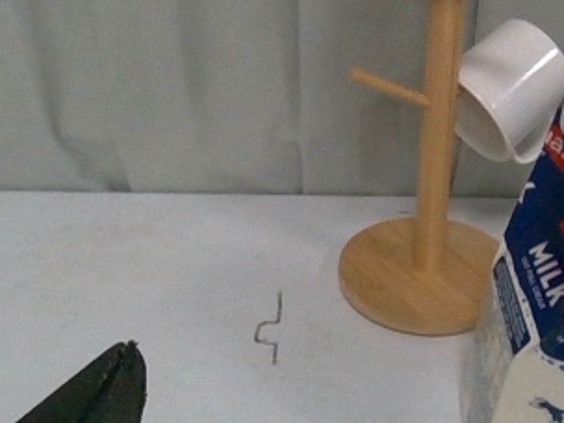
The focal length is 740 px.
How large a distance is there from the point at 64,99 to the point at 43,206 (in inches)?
3.85

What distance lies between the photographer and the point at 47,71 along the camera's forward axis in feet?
1.864

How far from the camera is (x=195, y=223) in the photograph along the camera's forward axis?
0.599 metres

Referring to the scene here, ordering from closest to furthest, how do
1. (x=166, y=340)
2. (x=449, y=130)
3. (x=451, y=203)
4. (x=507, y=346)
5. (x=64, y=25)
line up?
1. (x=507, y=346)
2. (x=449, y=130)
3. (x=166, y=340)
4. (x=64, y=25)
5. (x=451, y=203)

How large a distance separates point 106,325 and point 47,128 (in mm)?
182

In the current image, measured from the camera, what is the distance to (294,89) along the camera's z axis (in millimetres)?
557

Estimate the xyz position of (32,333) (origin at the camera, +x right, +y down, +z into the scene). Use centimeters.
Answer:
(-16.0, 7.9, 50.2)

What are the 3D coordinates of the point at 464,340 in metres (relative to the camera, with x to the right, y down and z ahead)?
(0.118, 0.083, 0.471)

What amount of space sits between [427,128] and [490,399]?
0.572 feet

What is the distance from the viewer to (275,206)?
0.615 meters

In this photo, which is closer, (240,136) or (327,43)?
(327,43)

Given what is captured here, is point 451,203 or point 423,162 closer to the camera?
point 423,162

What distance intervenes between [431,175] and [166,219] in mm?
235

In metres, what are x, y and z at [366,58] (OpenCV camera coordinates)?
(0.061, -0.110, 0.528)

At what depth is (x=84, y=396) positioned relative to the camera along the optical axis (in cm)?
8.8

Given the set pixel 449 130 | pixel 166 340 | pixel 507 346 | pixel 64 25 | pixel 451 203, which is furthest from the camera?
pixel 451 203

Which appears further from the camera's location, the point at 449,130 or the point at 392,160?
the point at 392,160

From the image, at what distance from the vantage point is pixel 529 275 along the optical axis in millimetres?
345

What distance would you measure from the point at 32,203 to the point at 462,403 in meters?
0.393

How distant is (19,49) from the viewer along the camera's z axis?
54.9 centimetres

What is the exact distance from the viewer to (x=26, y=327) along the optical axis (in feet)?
1.658

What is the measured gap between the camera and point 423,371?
0.451 metres

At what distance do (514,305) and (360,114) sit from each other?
0.825ft
